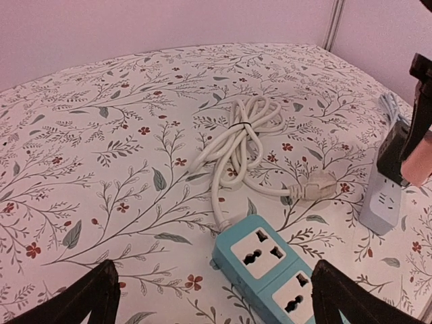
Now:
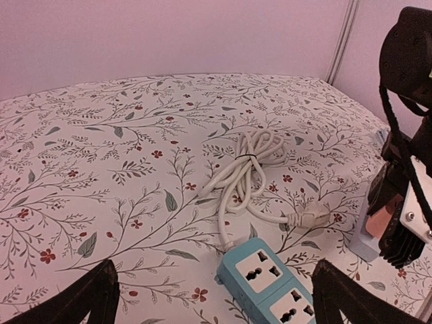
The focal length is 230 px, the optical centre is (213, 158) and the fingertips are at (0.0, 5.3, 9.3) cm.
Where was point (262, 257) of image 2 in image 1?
[262, 237]
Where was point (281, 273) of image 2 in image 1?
[284, 254]
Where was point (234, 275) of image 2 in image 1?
[230, 259]
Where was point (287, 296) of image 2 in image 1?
[292, 281]
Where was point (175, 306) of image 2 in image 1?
[167, 297]
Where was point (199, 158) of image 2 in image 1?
[189, 131]
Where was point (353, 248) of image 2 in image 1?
[364, 221]
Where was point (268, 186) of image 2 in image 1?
[267, 156]
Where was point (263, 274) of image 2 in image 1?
[263, 256]
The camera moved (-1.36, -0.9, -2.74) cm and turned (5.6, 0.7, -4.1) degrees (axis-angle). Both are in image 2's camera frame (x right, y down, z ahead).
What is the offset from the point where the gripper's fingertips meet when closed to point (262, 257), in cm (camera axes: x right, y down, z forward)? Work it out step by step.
In image 1: (262, 237)
Lens distortion: too large to triangulate
Depth ≈ 20.2 cm
Right of the camera ≈ 4.7 cm
Down from the camera ≈ 9.5 cm
From the fingertips = (right, down, depth) − fingertips = (4.7, 9.5, 20.2) − (0.0, 5.3, 9.3) = (4.7, 4.2, 10.9) cm
Between the fingers? no
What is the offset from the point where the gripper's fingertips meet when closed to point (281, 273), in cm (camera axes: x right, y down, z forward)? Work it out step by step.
In image 1: (284, 254)
Lens distortion: too large to triangulate
Depth ≈ 18.5 cm
Right of the camera ≈ 6.2 cm
Down from the camera ≈ 10.5 cm
From the fingertips = (right, down, depth) − fingertips = (6.2, 10.5, 18.5) − (0.0, 5.3, 9.3) = (6.2, 5.2, 9.2) cm
Between the fingers? no
